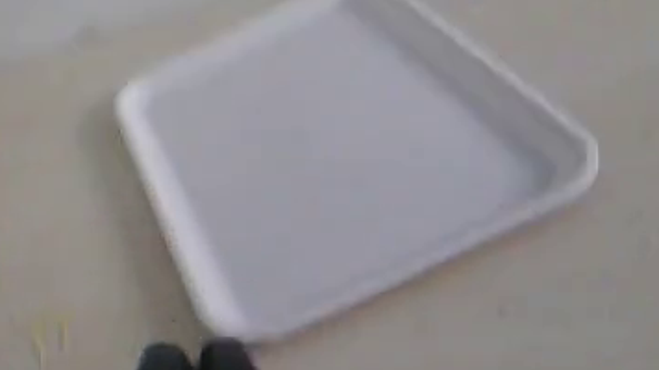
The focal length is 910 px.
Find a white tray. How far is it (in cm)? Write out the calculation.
Position in the image: (332, 148)
Edge pixels: (162, 228), (503, 67)
Size in pixels = sqrt((503 - 162)^2 + (228 - 67)^2) = 377 px
Real size: about 20.1 cm
Depth = focal length * real size / size in pixels = 910 * 20.1 / 377 = 48.5 cm
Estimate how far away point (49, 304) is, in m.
0.478
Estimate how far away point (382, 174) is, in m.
0.467
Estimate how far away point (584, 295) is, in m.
0.370
